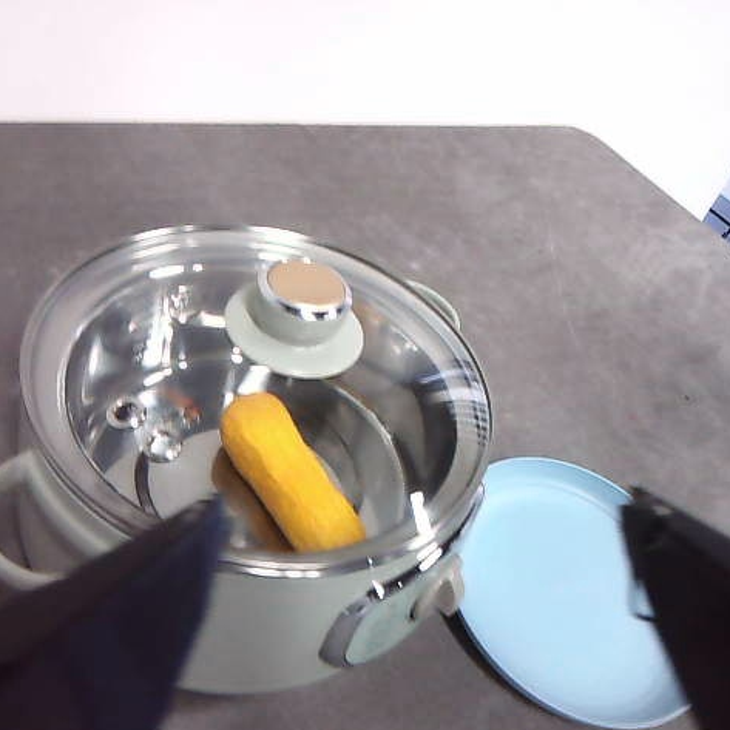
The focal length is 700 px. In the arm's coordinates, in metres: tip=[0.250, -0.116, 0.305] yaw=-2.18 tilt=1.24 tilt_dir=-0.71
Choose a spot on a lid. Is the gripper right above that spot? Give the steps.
Lid: pixel (135, 351)
Going straight down, the gripper lands: below the picture
Gap right in the picture ≈ -0.116 m
Gap up in the picture ≈ 0.221 m
Picture right, in the arm's axes = (cos(yaw), sin(yaw)) = (cos(-2.18), sin(-2.18)) = (-0.572, -0.820)
Picture up, in the arm's axes = (-sin(yaw), cos(yaw)) = (0.820, -0.572)
Move = gap right × picture right + gap up × picture up = -0.116 × (-0.572, -0.820) + 0.221 × (0.820, -0.572) = (0.248, -0.031) m
Target = tip + move = (0.250, -0.116) + (0.248, -0.031) = (0.498, -0.147) m
Distance to move = √(0.248² + (-0.031)²) = 0.250 m
Lined up (within 0.02 m)? 0.250 ≥ 0.02, so no
